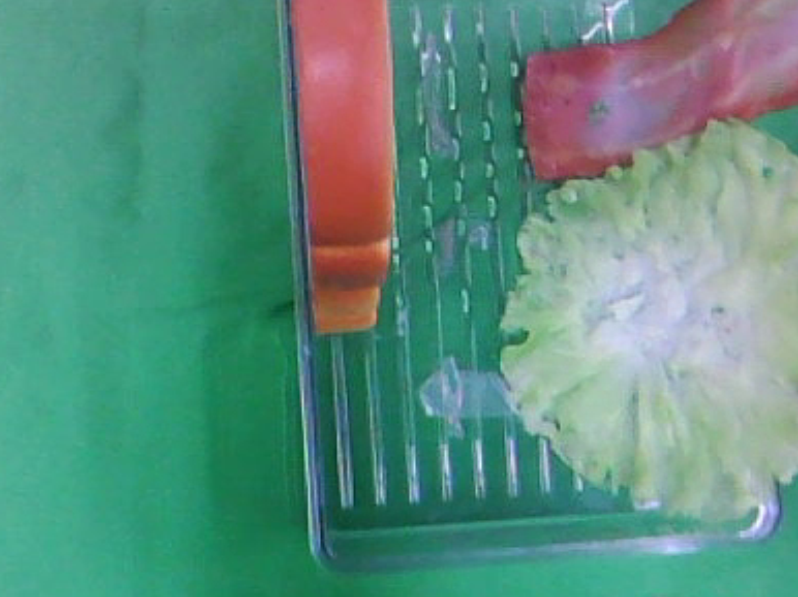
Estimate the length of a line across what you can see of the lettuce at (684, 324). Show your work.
Actual size ≈ 11.4 cm
Edge pixels: (617, 168), (759, 500)
Apparent size = sqrt((759 - 617)^2 + (500 - 168)^2) = 361 px
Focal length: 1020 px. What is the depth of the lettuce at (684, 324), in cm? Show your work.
Depth = focal length * actual size / apparent size = 1020 * 11.4 / 361 = 32.2 cm
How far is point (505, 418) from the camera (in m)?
0.335
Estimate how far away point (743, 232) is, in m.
0.294
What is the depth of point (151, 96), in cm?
32.8
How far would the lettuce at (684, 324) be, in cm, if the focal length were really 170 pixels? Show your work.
Depth = focal length * actual size / apparent size = 170 * 11.4 / 361 = 5.4 cm
